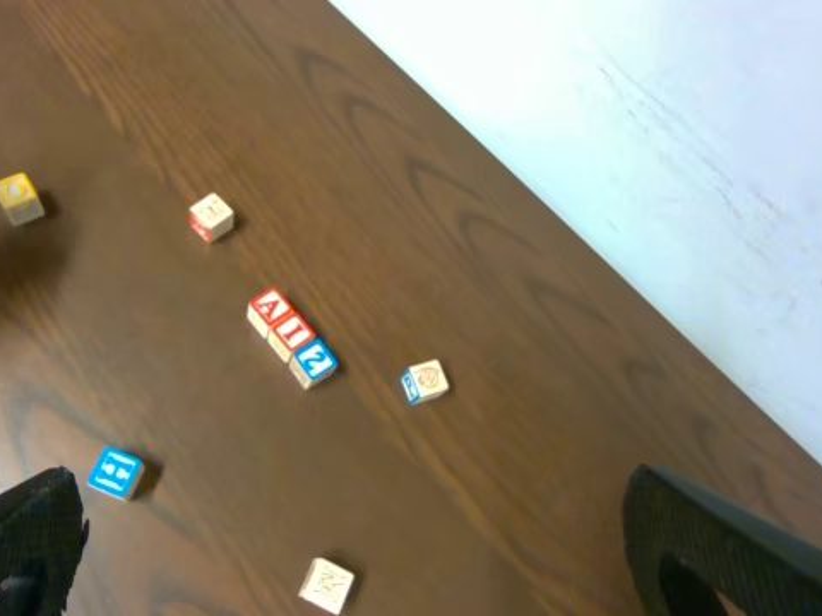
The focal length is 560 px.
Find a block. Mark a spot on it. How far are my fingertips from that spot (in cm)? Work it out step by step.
Where the fingertips would meet: at (343, 509), depth ≈ 9.5 cm
Block: at (12, 189), depth ≈ 49.8 cm
Ahead = object depth − fingertip depth = 49.8 − 9.5 = 40.3 cm
Right of the fingertips ≈ -29.9 cm
Down from the fingertips ≈ -14.0 cm
Total distance = √(ahead² + right² + down²) = √(40.3² + (-29.9)² + (-14.0)²) = 52.1 cm
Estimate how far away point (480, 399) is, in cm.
54.4
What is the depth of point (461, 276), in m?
0.599
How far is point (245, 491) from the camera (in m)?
0.465
